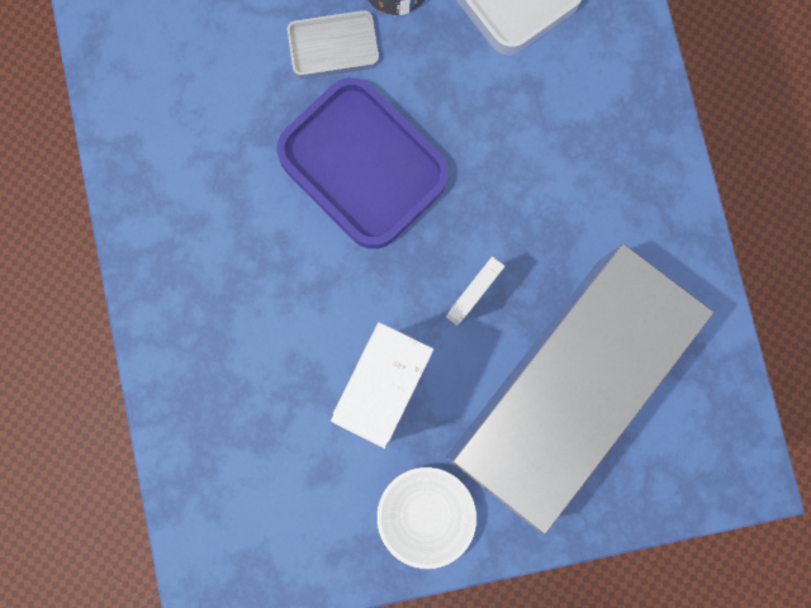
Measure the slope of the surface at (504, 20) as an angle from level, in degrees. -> 0 degrees
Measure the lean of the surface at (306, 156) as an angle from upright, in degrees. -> 90 degrees
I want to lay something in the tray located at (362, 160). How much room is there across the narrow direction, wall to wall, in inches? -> 3.8 inches
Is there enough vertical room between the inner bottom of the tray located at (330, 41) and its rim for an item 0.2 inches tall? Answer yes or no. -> Yes
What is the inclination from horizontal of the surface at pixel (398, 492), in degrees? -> 46 degrees
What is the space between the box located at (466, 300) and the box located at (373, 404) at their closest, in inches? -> 1.8 inches
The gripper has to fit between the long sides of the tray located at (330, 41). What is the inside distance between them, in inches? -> 1.9 inches
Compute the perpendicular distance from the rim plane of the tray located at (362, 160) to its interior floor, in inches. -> 0.6 inches
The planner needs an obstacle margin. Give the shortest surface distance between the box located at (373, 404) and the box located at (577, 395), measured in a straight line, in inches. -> 2.2 inches
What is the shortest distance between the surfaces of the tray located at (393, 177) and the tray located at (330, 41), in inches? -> 0.5 inches
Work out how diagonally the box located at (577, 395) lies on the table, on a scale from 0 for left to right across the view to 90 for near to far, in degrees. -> 52 degrees
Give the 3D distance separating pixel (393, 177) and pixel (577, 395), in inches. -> 10.5 inches
